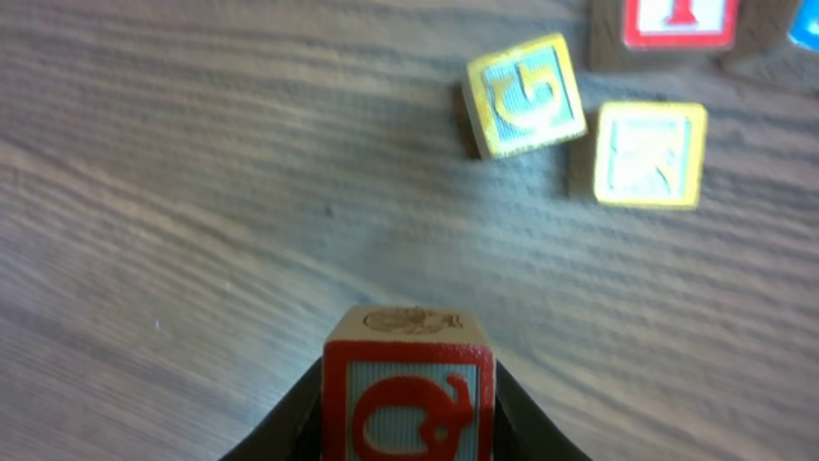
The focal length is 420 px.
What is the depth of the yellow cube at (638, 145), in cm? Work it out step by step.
Actual size ≈ 3.0 cm
Opposite edges: (636, 207), (641, 102)
Size in the image = sqrt((641 - 636)^2 + (207 - 102)^2) = 105 px
Distance from the camera = focal length * actual size / size in the image = 420 * 3.0 / 105 = 12.0 cm
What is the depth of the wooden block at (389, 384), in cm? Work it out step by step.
Actual size ≈ 3.0 cm
Opposite edges: (323, 384), (494, 384)
Size in the image = 494 - 323 = 171 px
Distance from the camera = focal length * actual size / size in the image = 420 * 3.0 / 171 = 7.4 cm
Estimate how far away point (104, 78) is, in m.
0.17
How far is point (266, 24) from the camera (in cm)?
15.6
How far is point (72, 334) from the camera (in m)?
0.18
